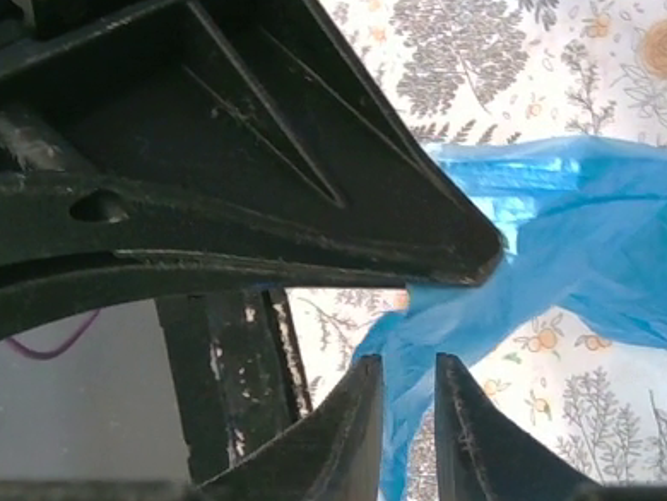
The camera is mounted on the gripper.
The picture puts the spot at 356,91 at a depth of 15 cm.
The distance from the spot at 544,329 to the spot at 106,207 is 35 cm.
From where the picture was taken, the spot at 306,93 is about 15 cm away.
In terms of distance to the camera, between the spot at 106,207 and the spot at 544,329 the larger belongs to the spot at 544,329.
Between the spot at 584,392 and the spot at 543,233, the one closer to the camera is the spot at 543,233.
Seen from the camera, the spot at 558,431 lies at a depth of 40 cm.
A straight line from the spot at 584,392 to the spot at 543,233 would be 28 cm long.
